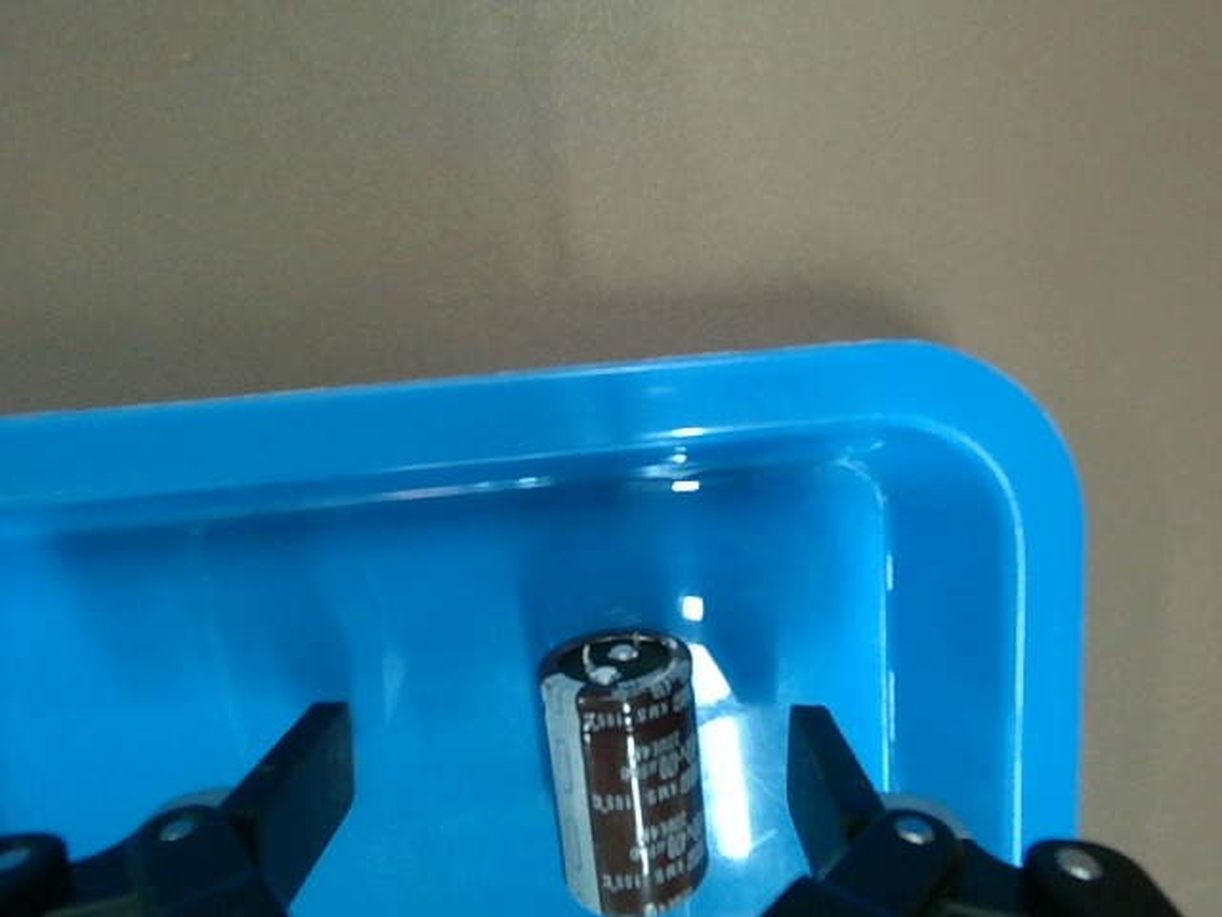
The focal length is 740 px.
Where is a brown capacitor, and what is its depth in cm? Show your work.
Position in the image: (627, 763)
Endpoints: (555, 782), (699, 766)
Size in pixels = sqrt((699 - 555)^2 + (782 - 766)^2) = 145 px
Physical size ≈ 2.7 cm
Depth = focal length * physical size / size in pixels = 740 * 2.7 / 145 = 13.8 cm
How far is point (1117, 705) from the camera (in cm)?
17.2
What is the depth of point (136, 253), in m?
0.141
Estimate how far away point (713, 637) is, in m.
0.159
